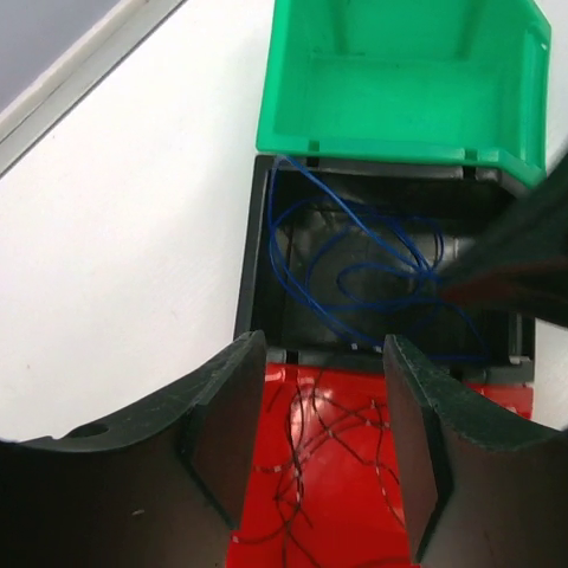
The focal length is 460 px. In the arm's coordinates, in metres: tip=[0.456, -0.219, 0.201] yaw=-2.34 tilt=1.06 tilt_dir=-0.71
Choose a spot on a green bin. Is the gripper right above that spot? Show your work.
Green bin: at (434, 82)
Spot straight below the gripper: (353, 352)
Offset right in the picture ~ 0.058 m
Offset up in the picture ~ 0.201 m
Picture right, in the arm's axes = (cos(yaw), sin(yaw)) = (cos(-2.34), sin(-2.34)) = (-0.696, -0.718)
Picture up, in the arm's axes = (-sin(yaw), cos(yaw)) = (0.718, -0.696)
Move = offset right * picture right + offset up * picture up = 0.058 * (-0.696, -0.718) + 0.201 * (0.718, -0.696) = (0.104, -0.182) m
Target = tip + move = (0.456, -0.219) + (0.104, -0.182) = (0.560, -0.401) m
Length of the move = sqrt(0.104**2 + (-0.182)**2) = 0.210 m
Lined up (within 0.02 m)? 0.210 >= 0.02, so no
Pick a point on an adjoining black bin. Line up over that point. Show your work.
Adjoining black bin: at (463, 198)
Spot straight below the gripper: (353, 352)
Offset right in the picture ~ 0.068 m
Offset up in the picture ~ 0.095 m
Picture right, in the arm's axes = (cos(yaw), sin(yaw)) = (cos(-2.34), sin(-2.34)) = (-0.696, -0.718)
Picture up, in the arm's axes = (-sin(yaw), cos(yaw)) = (0.718, -0.696)
Move = offset right * picture right + offset up * picture up = 0.068 * (-0.696, -0.718) + 0.095 * (0.718, -0.696) = (0.021, -0.115) m
Target = tip + move = (0.456, -0.219) + (0.021, -0.115) = (0.477, -0.334) m
Length of the move = sqrt(0.021**2 + (-0.115)**2) = 0.117 m
Lined up to begin with (within 0.02 m)? 0.117 >= 0.02, so no
